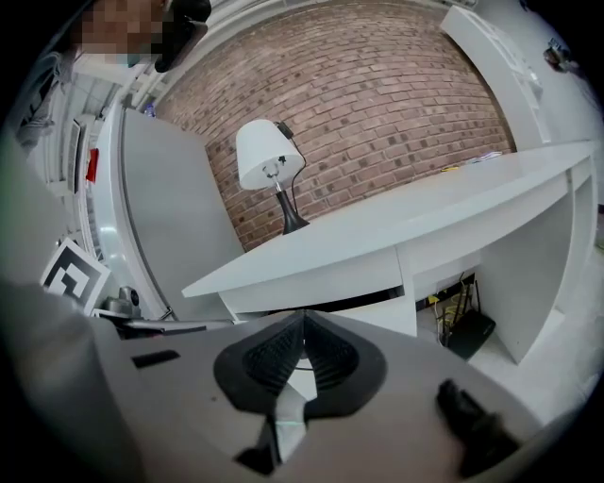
pixel x=312, y=176 vs pixel x=422, y=241 depth delta: 551 mm
lens-to-pixel x=197, y=245 distance: 491 mm
sensor-to-pixel x=243, y=136 distance: 353 mm
range to pixel x=175, y=231: 406 mm
depth diff pixel x=291, y=278 - pixel x=293, y=266: 75 mm
